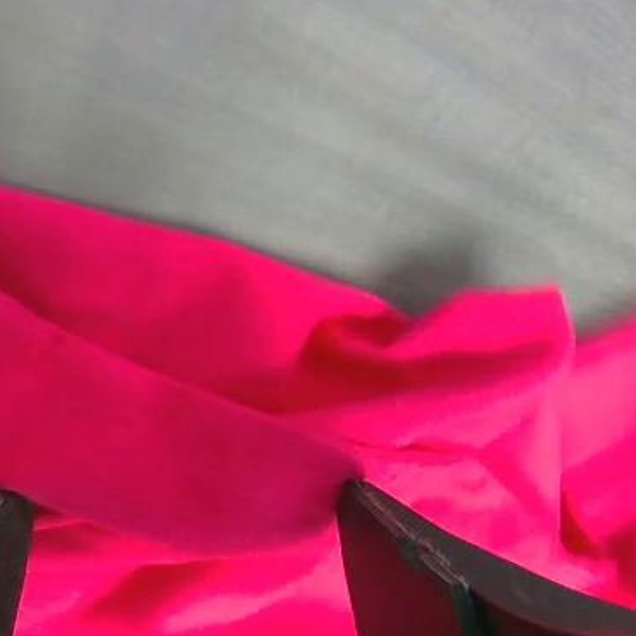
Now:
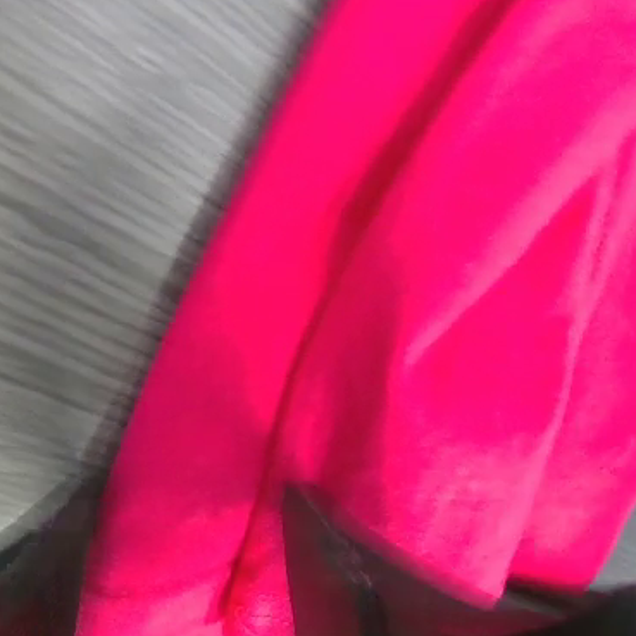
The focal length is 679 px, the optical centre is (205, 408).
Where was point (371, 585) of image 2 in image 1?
on the gripper
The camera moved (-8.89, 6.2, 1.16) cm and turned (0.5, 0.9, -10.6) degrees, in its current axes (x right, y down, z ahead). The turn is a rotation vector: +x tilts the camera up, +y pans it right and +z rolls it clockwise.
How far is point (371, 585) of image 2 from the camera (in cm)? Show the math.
In image 1: it moves with the camera, so can't triangulate
Estimated depth ≈ 8.7 cm
